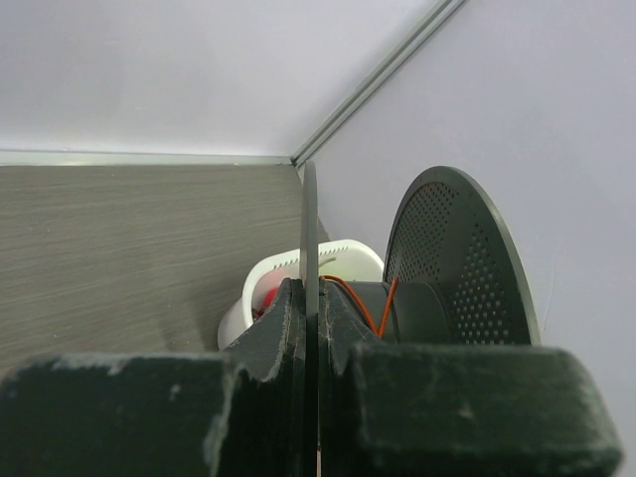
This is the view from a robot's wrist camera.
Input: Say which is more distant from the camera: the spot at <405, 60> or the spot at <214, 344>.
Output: I think the spot at <405, 60>.
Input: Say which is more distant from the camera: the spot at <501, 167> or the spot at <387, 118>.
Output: I think the spot at <387, 118>.
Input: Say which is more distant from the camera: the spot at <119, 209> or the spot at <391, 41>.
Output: I think the spot at <391, 41>.
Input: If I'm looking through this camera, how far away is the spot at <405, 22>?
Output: It's about 73.4 cm away.
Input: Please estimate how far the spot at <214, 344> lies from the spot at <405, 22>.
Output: Close to 67.8 cm.
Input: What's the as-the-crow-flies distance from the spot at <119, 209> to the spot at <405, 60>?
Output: It's about 61.8 cm.
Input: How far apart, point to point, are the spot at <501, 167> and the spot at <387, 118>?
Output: Close to 26.6 cm.
